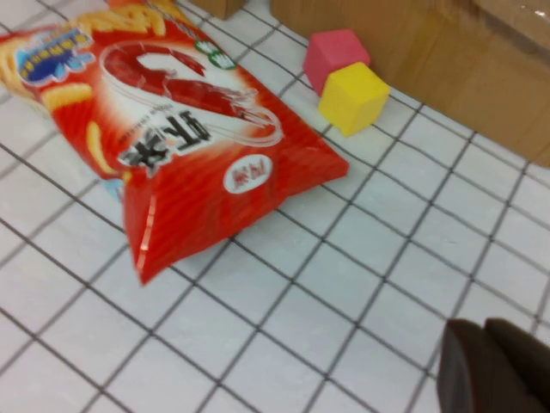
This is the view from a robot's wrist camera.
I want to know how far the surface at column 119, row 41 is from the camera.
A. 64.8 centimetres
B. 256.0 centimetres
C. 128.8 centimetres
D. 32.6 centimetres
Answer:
D
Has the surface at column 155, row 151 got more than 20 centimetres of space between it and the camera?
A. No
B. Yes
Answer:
B
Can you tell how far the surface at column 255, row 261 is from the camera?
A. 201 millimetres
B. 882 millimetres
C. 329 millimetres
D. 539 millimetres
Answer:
C
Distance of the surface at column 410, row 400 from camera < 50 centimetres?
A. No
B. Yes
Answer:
B
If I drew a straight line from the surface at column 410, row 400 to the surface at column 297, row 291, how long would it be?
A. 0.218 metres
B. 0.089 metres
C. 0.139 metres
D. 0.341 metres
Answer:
B
